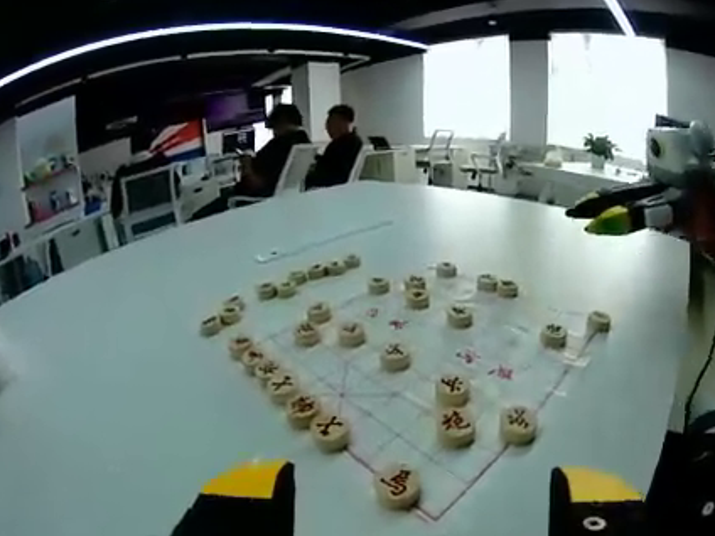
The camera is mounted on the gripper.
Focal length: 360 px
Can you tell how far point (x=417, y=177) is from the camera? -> Roughly 445.6 cm.
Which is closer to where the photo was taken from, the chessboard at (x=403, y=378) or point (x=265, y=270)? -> The chessboard at (x=403, y=378).
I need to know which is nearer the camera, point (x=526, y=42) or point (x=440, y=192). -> Point (x=440, y=192).
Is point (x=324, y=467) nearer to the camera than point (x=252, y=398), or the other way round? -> Point (x=324, y=467).
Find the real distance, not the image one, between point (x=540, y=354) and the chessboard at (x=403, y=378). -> Roughly 12.6 cm.
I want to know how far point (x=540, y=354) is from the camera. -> Roughly 27.9 cm.
